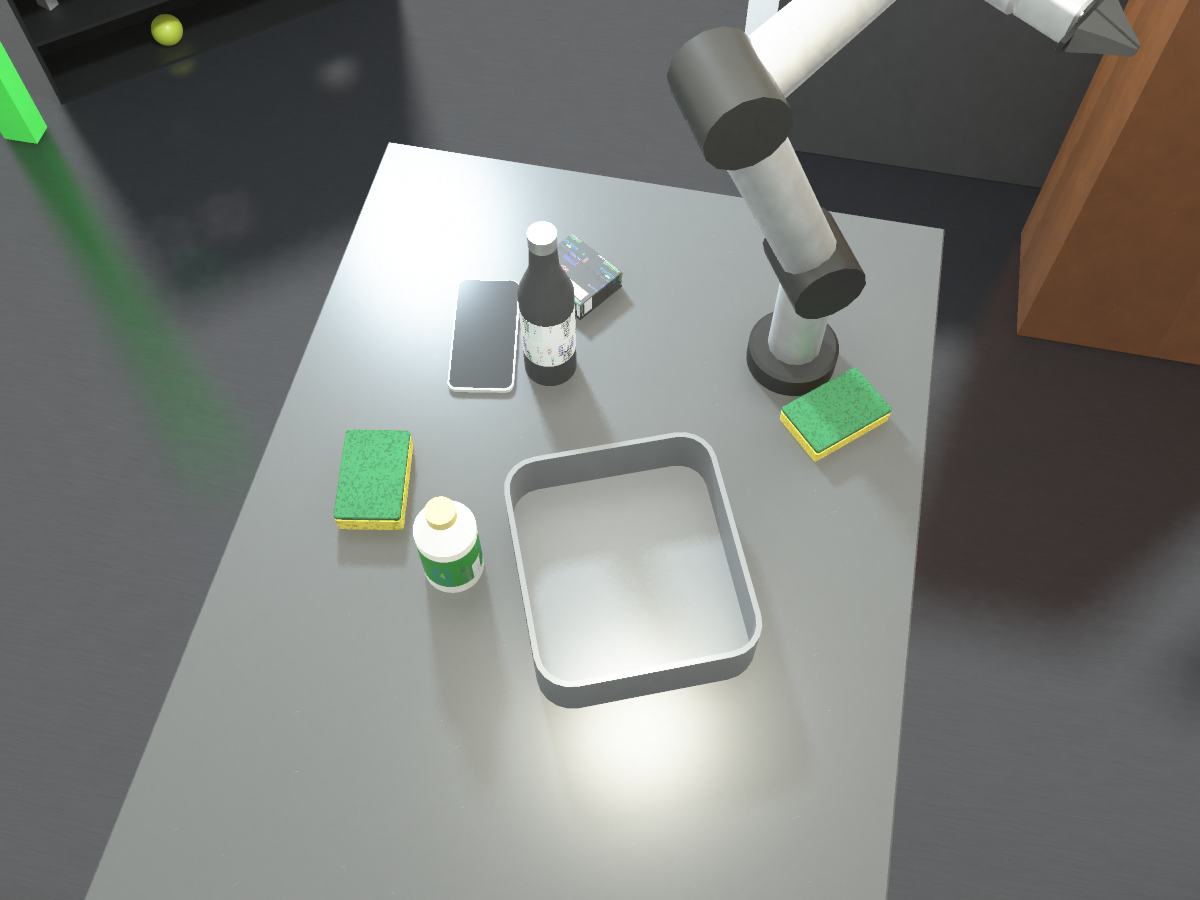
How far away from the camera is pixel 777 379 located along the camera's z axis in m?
1.335

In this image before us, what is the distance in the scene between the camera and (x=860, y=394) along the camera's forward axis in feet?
4.371

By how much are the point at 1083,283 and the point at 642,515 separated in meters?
1.324

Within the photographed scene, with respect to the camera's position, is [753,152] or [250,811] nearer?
[753,152]

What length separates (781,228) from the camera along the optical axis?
3.654ft

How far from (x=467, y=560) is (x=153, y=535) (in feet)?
3.924

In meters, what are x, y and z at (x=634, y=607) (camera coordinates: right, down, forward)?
(0.035, 0.161, 1.230)

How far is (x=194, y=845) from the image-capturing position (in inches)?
43.91

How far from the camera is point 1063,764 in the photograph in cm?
196.5

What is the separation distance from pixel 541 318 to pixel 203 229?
1.530 m

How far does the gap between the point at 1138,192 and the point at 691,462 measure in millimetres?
1159

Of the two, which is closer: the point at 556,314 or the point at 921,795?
the point at 556,314

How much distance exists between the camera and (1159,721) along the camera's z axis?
200.1 centimetres

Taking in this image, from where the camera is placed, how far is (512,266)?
57.25 inches

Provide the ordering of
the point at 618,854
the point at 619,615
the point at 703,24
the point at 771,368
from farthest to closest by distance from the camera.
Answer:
the point at 703,24, the point at 771,368, the point at 619,615, the point at 618,854

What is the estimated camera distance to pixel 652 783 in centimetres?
114.3

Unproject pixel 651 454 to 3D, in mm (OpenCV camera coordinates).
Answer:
(55, 5, 1281)
